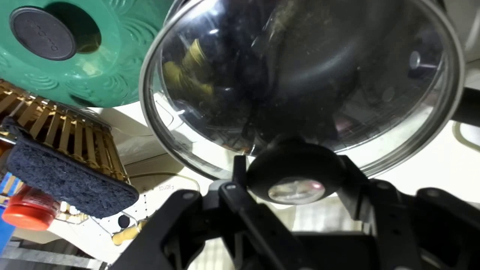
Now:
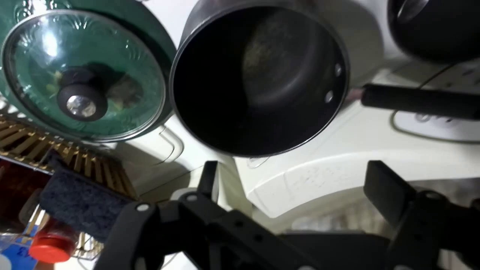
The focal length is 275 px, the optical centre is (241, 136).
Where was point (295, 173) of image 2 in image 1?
hidden
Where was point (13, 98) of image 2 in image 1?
out of view
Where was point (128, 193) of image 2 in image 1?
[113, 169]
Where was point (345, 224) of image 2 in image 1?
hidden
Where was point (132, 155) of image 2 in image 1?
[120, 121]
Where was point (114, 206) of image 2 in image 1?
[95, 186]
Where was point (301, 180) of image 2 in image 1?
hidden
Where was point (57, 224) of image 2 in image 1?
[33, 191]
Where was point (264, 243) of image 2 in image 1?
on the gripper
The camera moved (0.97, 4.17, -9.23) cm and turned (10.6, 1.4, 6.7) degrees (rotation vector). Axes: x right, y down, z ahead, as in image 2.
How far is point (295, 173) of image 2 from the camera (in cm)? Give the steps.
Match in image 1: hidden, so can't triangulate
Depth: about 46.2 cm
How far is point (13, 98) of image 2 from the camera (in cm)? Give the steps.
Match in image 1: out of view, so can't triangulate
Depth: about 37.7 cm
